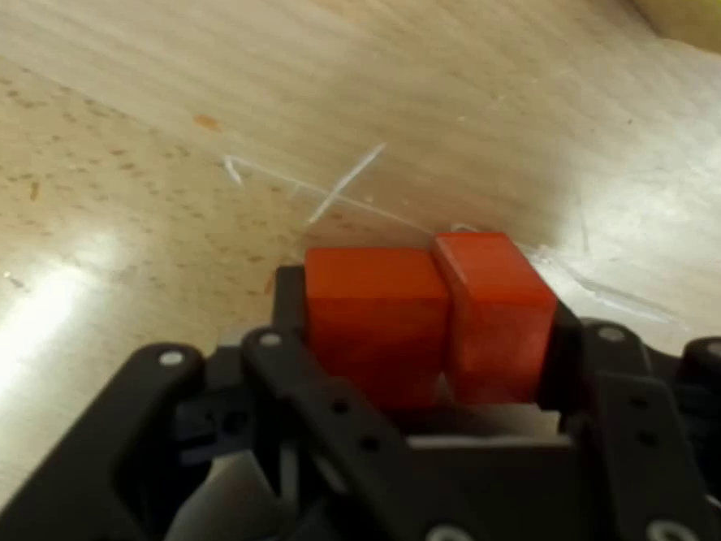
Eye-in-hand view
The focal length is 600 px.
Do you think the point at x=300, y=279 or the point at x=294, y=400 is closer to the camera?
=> point at x=294, y=400
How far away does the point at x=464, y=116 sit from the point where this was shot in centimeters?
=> 14.9
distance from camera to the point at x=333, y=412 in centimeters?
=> 9.2
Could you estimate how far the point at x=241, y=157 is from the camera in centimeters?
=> 15.1
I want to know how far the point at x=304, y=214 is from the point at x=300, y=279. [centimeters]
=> 1.8
